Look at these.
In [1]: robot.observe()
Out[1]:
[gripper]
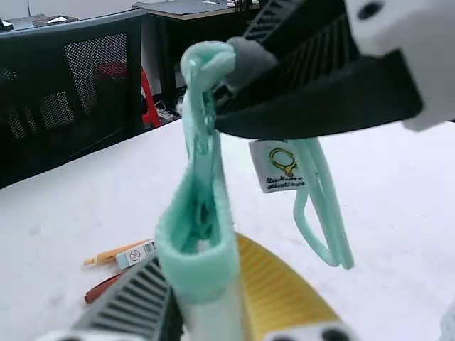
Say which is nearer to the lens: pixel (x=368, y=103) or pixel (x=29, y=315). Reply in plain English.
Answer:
Pixel (x=368, y=103) is the nearer one.
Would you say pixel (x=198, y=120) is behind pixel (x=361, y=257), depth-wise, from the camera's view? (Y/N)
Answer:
N
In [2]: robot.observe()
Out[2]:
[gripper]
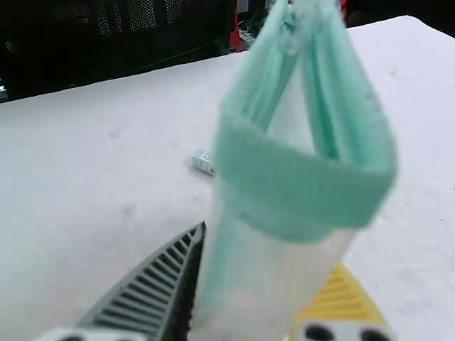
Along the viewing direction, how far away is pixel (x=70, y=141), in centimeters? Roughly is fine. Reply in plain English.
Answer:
Estimated at 36 cm.
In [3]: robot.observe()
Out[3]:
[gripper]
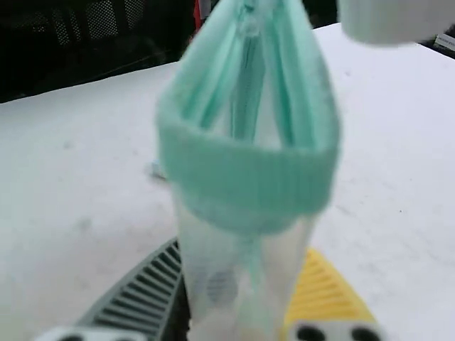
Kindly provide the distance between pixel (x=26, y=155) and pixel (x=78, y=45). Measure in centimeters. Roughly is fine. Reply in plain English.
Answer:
That's roughly 28 cm.
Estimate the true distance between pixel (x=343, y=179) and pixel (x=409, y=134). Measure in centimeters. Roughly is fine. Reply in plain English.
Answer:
Just about 13 cm.
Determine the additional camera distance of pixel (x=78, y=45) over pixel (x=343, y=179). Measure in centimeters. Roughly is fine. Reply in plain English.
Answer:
About 20 cm further away.
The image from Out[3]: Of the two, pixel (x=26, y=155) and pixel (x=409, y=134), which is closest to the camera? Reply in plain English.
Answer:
Pixel (x=26, y=155) is closest.
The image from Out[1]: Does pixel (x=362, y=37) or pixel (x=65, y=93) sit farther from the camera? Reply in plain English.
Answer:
Probably pixel (x=65, y=93).
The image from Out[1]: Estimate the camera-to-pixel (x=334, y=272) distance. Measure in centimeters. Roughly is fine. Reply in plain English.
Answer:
The depth is 31 cm.
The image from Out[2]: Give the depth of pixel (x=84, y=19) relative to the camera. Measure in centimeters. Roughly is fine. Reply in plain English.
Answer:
50 cm, roughly.
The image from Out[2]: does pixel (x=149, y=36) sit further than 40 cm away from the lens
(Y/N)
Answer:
Y
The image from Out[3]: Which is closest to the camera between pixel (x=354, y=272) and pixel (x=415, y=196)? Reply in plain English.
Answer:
pixel (x=354, y=272)
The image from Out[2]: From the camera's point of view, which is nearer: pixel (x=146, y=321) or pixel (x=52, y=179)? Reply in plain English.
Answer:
It looks like pixel (x=146, y=321) is nearer.
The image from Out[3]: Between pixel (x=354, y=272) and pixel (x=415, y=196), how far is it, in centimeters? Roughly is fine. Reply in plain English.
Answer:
Estimated: 12 cm.
